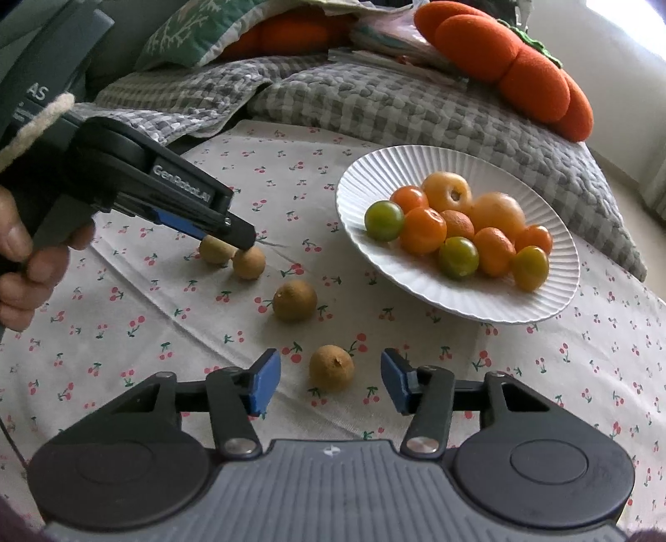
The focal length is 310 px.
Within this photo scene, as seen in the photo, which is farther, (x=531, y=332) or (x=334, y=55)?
(x=334, y=55)

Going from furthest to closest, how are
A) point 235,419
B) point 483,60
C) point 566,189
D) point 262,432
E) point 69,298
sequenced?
point 483,60 → point 566,189 → point 69,298 → point 262,432 → point 235,419

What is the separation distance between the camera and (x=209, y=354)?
188 millimetres

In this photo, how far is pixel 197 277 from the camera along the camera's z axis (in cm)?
22.8

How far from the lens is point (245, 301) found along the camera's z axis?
0.22 meters

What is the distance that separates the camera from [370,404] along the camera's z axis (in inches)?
6.82

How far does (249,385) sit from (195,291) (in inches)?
6.11

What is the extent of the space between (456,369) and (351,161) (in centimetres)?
25.0

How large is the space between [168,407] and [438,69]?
0.63 meters

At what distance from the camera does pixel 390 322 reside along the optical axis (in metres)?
0.21

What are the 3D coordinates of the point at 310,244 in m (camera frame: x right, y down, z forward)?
(-0.016, -0.032, 0.254)

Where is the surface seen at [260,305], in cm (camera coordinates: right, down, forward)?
(-4.9, 1.6, 21.5)

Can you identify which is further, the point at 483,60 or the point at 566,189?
the point at 483,60

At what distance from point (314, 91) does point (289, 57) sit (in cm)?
22.3

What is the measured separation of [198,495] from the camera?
0.04 meters

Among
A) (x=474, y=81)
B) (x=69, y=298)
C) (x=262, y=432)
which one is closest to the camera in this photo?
(x=262, y=432)

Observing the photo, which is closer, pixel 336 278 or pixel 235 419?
pixel 235 419

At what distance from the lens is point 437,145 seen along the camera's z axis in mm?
332

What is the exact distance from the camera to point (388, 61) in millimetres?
433

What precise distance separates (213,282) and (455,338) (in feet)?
0.60

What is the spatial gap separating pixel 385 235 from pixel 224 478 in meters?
0.18

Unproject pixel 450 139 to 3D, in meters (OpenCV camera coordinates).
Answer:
(0.144, -0.172, 0.325)

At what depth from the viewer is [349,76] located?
1.215 ft
